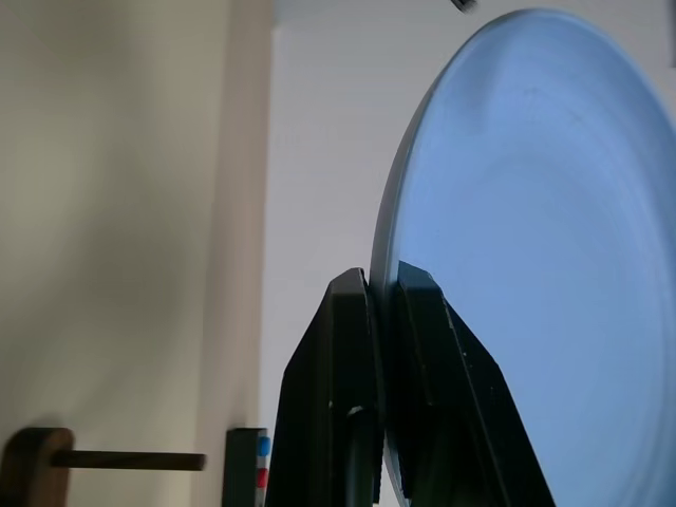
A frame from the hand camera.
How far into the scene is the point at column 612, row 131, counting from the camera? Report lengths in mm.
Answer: Around 172mm.
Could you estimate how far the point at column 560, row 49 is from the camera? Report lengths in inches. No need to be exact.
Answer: Around 6in.
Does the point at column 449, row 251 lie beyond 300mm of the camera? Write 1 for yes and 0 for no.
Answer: 0
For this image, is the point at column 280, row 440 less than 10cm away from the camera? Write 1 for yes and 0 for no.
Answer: 1
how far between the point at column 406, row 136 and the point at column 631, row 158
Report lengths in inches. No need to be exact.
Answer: Around 5in.
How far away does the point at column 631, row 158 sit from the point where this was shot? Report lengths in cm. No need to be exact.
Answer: Around 18cm.
